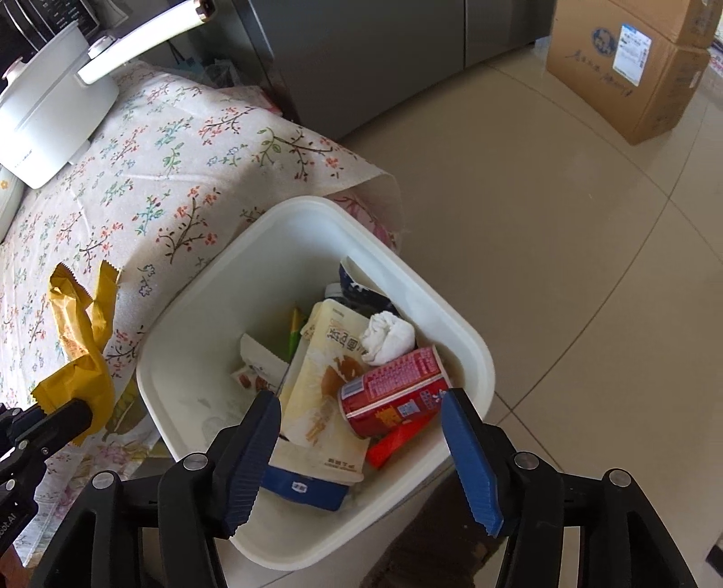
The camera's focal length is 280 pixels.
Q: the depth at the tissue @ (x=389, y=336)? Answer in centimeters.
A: About 27.1 centimeters from the camera.
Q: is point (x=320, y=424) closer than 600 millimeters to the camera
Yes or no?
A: yes
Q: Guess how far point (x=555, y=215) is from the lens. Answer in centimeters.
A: Maybe 48.4 centimeters.
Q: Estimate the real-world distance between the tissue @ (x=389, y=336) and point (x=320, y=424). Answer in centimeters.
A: Close to 9.5 centimeters.
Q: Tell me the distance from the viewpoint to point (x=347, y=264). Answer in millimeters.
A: The camera is 291 millimeters from point (x=347, y=264).
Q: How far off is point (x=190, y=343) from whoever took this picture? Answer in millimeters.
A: Roughly 261 millimeters from the viewpoint.
